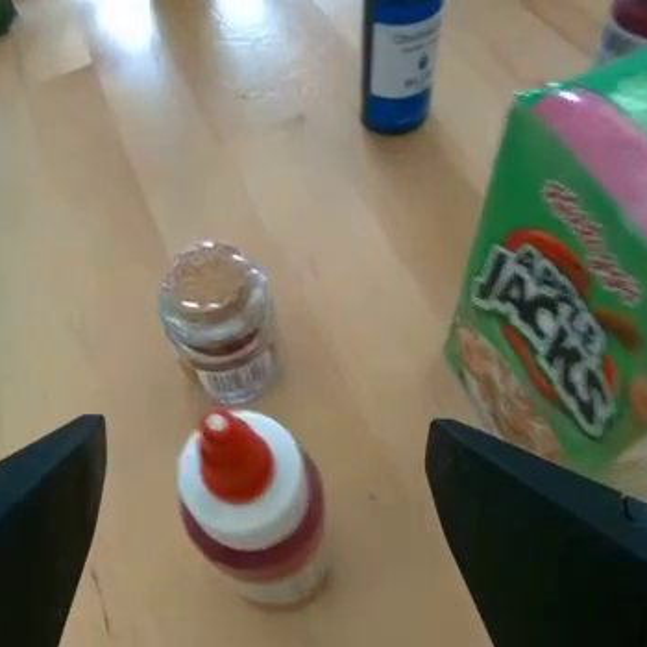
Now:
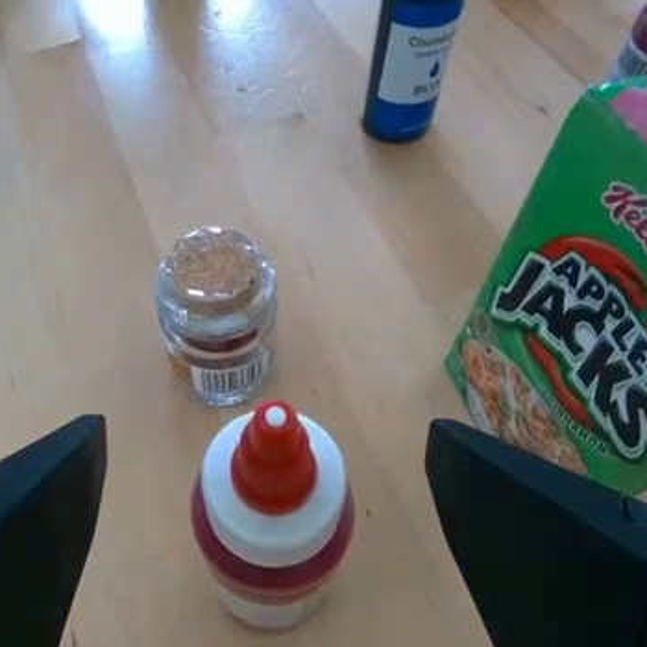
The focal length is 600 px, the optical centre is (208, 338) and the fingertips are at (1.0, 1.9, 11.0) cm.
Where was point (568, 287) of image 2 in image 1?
[528, 276]
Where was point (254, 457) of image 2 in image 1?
[211, 456]
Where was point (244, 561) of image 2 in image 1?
[225, 546]
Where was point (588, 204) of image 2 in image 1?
[534, 200]
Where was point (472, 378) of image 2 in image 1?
[467, 363]
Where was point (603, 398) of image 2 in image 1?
[566, 379]
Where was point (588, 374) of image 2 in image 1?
[552, 357]
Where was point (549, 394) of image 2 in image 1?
[526, 377]
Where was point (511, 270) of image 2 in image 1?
[482, 262]
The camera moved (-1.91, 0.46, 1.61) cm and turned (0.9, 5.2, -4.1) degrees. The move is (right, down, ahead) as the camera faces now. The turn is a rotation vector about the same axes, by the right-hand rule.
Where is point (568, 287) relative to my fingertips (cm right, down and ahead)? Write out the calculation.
Same point in image 1: (528, 276)
Lens distortion: small
Corrected for the turn = (528, 276) rotated by (-0.9, -5.2, 4.1) degrees = (464, 308)
Parallax in x = 464 − 568 = -104 px
Pixels from centre = 464 − 208 = 256 px
Depth = (focal length × move right − pixels from centre × move ahead) ÷ parallax = (600 × (-1.91) − 256 × 1.61) ÷ (-104) = (-1146 − 412.16) ÷ (-104) = -1558.16 ÷ (-104) = 15.0 cm
Right of the camera = (x − centre x) × depth ÷ focal length = (568 − 208) × 15.0 ÷ 600 = 9.0 cm
Down from the camera = (y − centre y) × depth ÷ focal length = (287 − 338) × 15.0 ÷ 600 = -1.3 cm
From the fingertips = (right, down, depth) − fingertips = (9.0, -1.3, 15.0) − (1.0, 1.9, 11.0) = (8.0, -3.2, 4.0) cm
Between the fingers? no
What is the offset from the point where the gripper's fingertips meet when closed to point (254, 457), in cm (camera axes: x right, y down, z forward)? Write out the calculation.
Same point in image 1: (211, 456)
Lens distortion: small
Corrected for the turn = (211, 456) rotated by (-0.9, -5.2, 4.1) degrees = (148, 464)
Parallax in x = 148 − 254 = -106 px
Pixels from centre = 148 − 208 = -60 px
Depth = (focal length × move right − pixels from centre × move ahead) ÷ parallax = (600 × (-1.91) − (-60) × 1.61) ÷ (-106) = (-1146 − (-96.6)) ÷ (-106) = -1049.4 ÷ (-106) = 9.9 cm
Right of the camera = (x − centre x) × depth ÷ focal length = (254 − 208) × 9.9 ÷ 600 = 0.8 cm
Down from the camera = (y − centre y) × depth ÷ focal length = (457 − 338) × 9.9 ÷ 600 = 2.0 cm
From the fingertips = (right, down, depth) − fingertips = (0.8, 2.0, 9.9) − (1.0, 1.9, 11.0) = (-0.2, 0.1, -1.1) cm
Between the fingers? yes
